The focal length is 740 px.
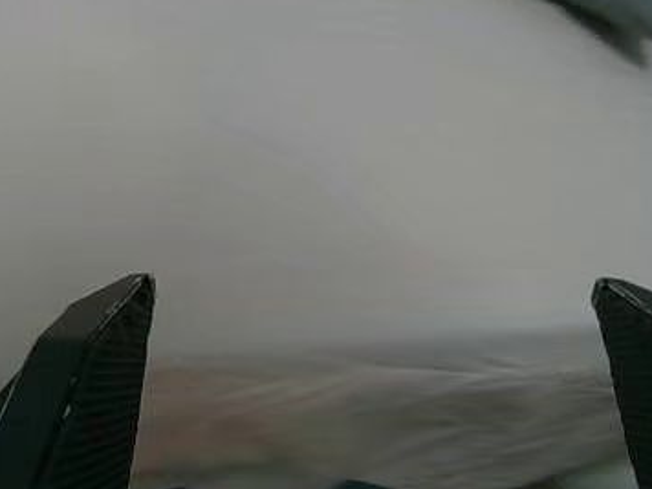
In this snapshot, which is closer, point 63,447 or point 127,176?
point 63,447

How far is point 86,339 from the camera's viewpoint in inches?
3.39

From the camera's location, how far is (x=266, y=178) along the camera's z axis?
45.3 centimetres

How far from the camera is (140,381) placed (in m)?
0.105

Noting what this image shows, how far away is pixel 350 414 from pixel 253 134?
18.2 centimetres

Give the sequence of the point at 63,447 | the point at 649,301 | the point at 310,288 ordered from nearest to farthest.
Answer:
the point at 63,447 → the point at 649,301 → the point at 310,288

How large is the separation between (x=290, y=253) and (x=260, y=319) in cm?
4.7

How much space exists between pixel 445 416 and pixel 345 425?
65 mm

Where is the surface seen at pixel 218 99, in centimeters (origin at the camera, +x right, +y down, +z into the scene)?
(-7.1, -9.5, 48.3)

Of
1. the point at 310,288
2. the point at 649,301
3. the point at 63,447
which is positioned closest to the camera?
the point at 63,447

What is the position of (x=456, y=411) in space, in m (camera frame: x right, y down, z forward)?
(0.078, 0.099, 0.452)

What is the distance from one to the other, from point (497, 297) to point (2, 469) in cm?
39.2

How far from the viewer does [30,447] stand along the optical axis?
2.85 inches

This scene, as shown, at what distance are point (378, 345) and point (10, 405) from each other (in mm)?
338

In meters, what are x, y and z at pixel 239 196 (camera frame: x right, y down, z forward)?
(-0.052, -0.029, 0.443)

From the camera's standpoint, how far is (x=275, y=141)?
47.1 cm

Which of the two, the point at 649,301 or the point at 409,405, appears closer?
the point at 649,301

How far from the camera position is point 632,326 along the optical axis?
0.102 m

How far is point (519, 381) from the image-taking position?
1.467ft

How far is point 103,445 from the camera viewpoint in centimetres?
8.6

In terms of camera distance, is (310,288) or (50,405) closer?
(50,405)

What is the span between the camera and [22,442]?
2.88 inches

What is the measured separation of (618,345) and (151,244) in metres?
0.338
